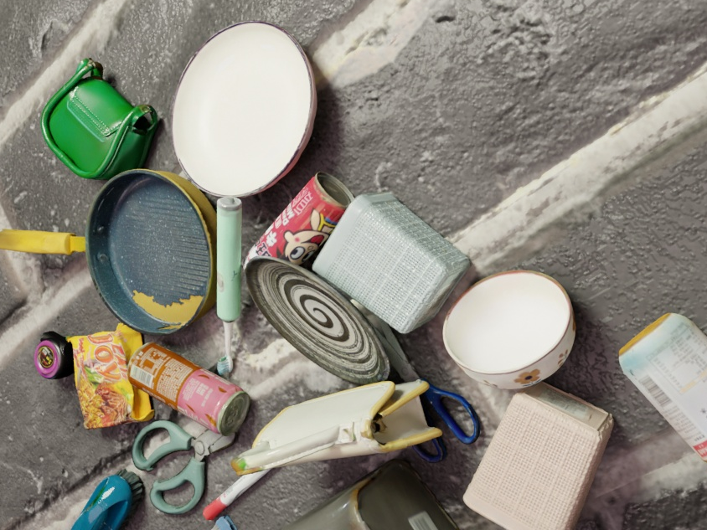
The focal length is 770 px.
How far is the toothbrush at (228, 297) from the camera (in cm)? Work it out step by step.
Opposite edges: (229, 196), (228, 376)
Actual size across the view ≈ 19.7 cm
Apparent size = sqrt((229 - 228)^2 + (376 - 196)^2) = 180 px
Distance = focal length * actual size / apparent size = 770 * 19.7 / 180 = 84.3 cm
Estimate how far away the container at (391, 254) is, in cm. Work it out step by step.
Opposite edges: (339, 220), (447, 298)
Actual size across the view ≈ 12.7 cm
Apparent size = sqrt((447 - 339)^2 + (298 - 220)^2) = 133 px
Distance = focal length * actual size / apparent size = 770 * 12.7 / 133 = 73.5 cm
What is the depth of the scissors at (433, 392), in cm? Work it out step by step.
Opposite edges: (364, 307), (428, 462)
Actual size across the view ≈ 16.8 cm
Apparent size = sqrt((428 - 364)^2 + (462 - 307)^2) = 168 px
Distance = focal length * actual size / apparent size = 770 * 16.8 / 168 = 77.0 cm
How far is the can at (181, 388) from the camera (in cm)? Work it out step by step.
Opposite edges: (130, 358), (244, 418)
Actual size across the view ≈ 15.1 cm
Apparent size = sqrt((244 - 130)^2 + (418 - 358)^2) = 129 px
Distance = focal length * actual size / apparent size = 770 * 15.1 / 129 = 90.1 cm
